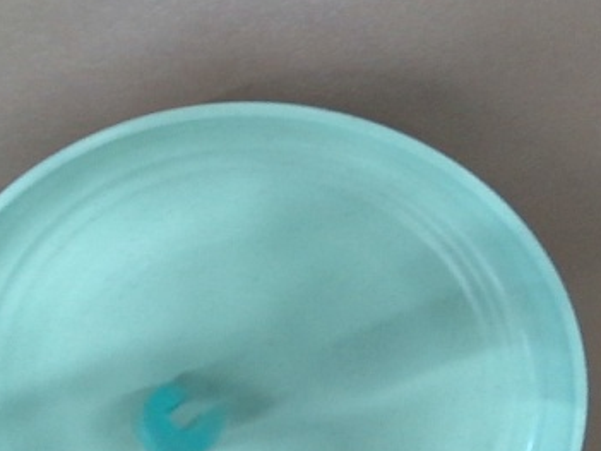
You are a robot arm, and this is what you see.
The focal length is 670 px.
Say the depth of the green plate @ (459, 314). Tell me briefly. -> Roughly 20 cm from the viewpoint.
The green plate @ (459, 314) and point (485, 19): distance? Tell me briefly. -> Straight line: 8 cm.
Would point (538, 369) be more than 10 cm from the camera in this shot? Write 1 for yes and 0 for no. -> 1
Point (463, 330) is how far from the camera? Tell me briefly. -> 20 cm from the camera.
Quick one: depth of point (485, 19)? Tell me briefly. -> About 19 cm.
Say the depth of point (565, 360). Tell me briefly. -> Maybe 19 cm.
Has point (76, 306) got more than 31 cm of space between it and the camera? Write 1 for yes and 0 for no. -> 0
How far from the camera would you say point (375, 47) is? Tell me briefly. -> 19 cm from the camera.
